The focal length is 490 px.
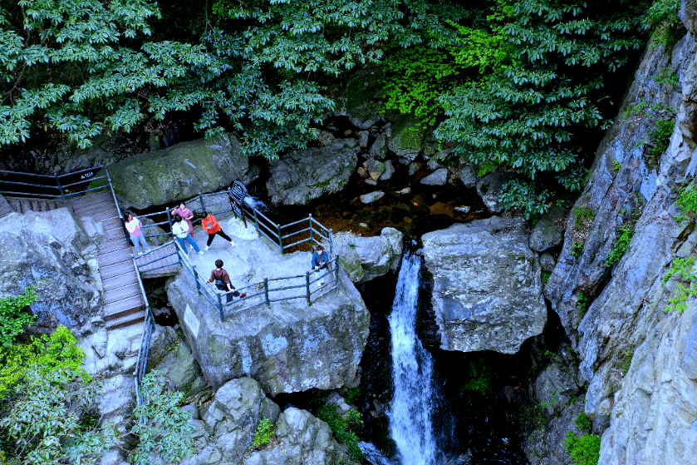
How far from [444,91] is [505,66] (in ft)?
13.7

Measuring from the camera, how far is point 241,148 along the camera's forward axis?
56.7 ft

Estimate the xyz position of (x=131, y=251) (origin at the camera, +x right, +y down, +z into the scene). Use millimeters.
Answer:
(-5980, 539, 13796)

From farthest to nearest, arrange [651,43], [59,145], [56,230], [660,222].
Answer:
[59,145] → [56,230] → [651,43] → [660,222]

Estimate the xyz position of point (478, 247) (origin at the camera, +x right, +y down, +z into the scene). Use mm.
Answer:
(3966, 459, 14682)

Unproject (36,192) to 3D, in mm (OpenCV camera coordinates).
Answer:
(-9813, -1241, 15884)

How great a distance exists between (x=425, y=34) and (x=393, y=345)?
10.6 m

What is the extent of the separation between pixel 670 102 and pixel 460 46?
7579 mm

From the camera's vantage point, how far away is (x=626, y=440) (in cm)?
877

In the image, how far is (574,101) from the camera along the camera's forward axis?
505 inches

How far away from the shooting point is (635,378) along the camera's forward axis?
29.0 feet

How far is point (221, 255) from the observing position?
44.5 ft

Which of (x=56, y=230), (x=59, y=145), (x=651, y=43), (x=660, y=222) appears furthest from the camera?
(x=59, y=145)

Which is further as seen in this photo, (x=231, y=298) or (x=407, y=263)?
(x=407, y=263)

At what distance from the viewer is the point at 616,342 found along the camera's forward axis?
10501 millimetres

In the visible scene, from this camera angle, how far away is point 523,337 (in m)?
14.1

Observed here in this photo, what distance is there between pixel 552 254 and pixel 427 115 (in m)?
6.89

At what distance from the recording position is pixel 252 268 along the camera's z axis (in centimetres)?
1309

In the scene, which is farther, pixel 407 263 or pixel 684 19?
pixel 407 263

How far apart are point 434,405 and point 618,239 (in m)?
7.21

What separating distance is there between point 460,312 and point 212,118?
33.0ft

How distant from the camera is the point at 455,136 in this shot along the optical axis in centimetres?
1447

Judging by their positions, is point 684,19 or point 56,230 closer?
point 684,19
